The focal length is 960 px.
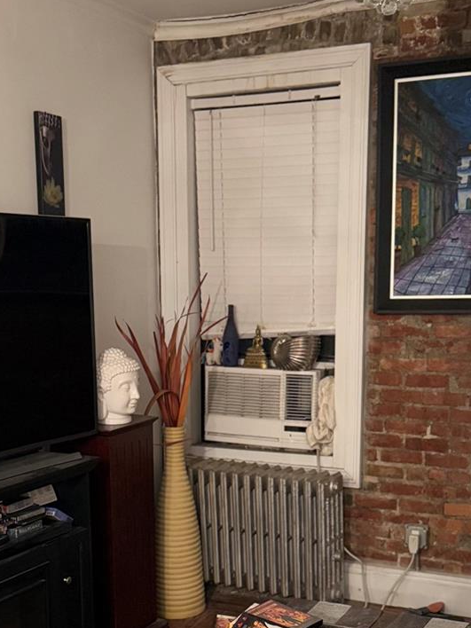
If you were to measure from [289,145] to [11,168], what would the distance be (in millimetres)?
1337

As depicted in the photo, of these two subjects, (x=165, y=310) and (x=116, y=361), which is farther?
(x=165, y=310)

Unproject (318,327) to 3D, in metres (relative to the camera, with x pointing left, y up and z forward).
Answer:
(-0.38, -0.07, 4.36)

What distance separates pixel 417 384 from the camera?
4.10m

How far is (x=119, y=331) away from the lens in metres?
4.25

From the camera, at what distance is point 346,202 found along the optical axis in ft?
13.8

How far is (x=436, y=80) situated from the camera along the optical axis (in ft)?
13.2

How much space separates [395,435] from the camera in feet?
13.6

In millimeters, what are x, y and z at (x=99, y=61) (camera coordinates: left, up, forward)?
(568, 1042, 4162)

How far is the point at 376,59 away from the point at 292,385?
143 centimetres

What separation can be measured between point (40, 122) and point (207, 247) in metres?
1.12

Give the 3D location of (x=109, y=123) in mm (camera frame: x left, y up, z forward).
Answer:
(540, 804, 4230)

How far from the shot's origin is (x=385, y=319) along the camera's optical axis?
417cm

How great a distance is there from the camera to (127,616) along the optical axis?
3704 mm

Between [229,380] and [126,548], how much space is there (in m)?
1.08

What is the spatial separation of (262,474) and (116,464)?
834mm

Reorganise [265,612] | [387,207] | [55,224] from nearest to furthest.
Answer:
[265,612] < [55,224] < [387,207]

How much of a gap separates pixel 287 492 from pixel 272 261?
1.06 m

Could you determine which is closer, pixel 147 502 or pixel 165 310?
pixel 147 502

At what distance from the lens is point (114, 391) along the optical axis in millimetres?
3749

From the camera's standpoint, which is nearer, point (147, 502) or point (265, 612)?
point (265, 612)

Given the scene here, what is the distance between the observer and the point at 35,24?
12.4 ft

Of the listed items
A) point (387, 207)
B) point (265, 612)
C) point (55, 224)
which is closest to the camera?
point (265, 612)
